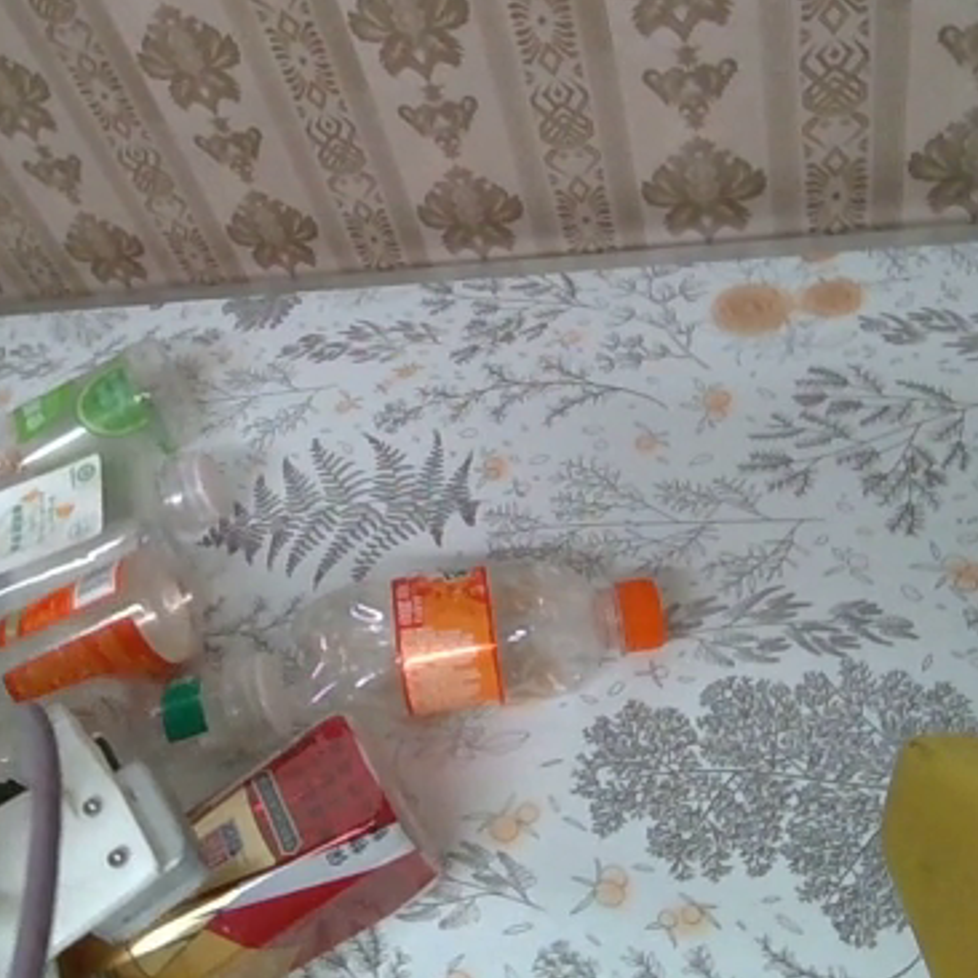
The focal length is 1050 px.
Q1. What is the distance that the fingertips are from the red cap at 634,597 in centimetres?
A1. 36.6

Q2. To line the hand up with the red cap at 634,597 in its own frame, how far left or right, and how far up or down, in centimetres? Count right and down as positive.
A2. [11.8, 19.0]

